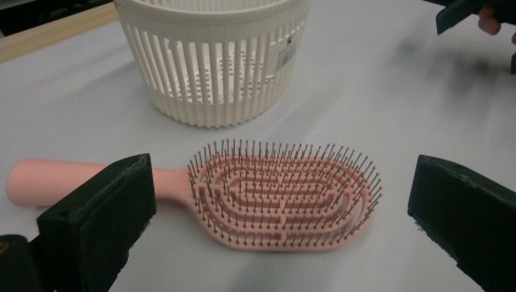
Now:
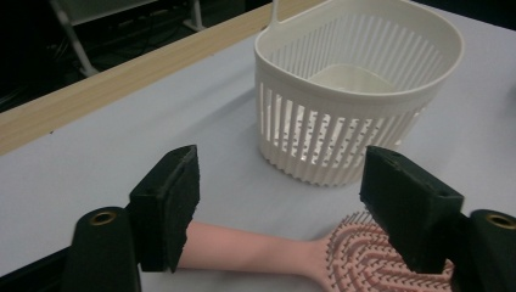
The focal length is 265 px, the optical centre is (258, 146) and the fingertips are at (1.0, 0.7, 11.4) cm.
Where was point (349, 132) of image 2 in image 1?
[216, 59]
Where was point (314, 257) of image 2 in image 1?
[180, 181]
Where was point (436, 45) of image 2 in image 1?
out of view
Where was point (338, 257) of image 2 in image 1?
[206, 181]
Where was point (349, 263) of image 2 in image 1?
[217, 185]
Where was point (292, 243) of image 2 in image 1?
[163, 172]
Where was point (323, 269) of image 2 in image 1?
[187, 190]
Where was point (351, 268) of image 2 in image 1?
[218, 189]
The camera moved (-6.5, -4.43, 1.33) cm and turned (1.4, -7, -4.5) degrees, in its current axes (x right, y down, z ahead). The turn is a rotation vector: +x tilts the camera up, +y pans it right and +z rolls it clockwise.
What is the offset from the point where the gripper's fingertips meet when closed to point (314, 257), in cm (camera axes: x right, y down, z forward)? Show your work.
Match in image 1: (180, 181)
Lens distortion: small
Corrected for the turn = (180, 181) rotated by (-1.4, 7, 4.5) degrees = (211, 182)
Disparity in x = 211 - 314 = -103 px
Pixels from centre = 211 - 258 = -47 px
Depth = (focal length * move right - pixels from centre * move ahead) / disparity = (265 * (-6.5) - (-47) * 1.33) / (-103) = (-1722.5 - (-62.51)) / (-103) = -1659.99 / (-103) = 16.1 cm
Right of the camera = (x - centre x) * depth / focal length = (314 - 258) * 16.1 / 265 = 3.4 cm
Down from the camera = (y - centre y) * depth / focal length = (257 - 146) * 16.1 / 265 = 6.7 cm
From the fingertips = (right, down, depth) - fingertips = (3.4, 6.7, 16.1) - (1.0, 0.7, 11.4) = (2.4, 6.0, 4.7) cm
Is that point where the fingertips would close? no
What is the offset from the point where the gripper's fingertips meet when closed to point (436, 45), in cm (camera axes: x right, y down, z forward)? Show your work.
Match in image 1: out of view, so can't triangulate
Estimated depth ≈ 20.6 cm
Right of the camera ≈ 14.0 cm
Down from the camera ≈ -7.9 cm
From the fingertips = (right, down, depth) - fingertips = (14.0, -7.9, 20.6) - (1.0, 0.7, 11.4) = (13.0, -8.6, 9.2) cm
Is that point where the fingertips would close? no
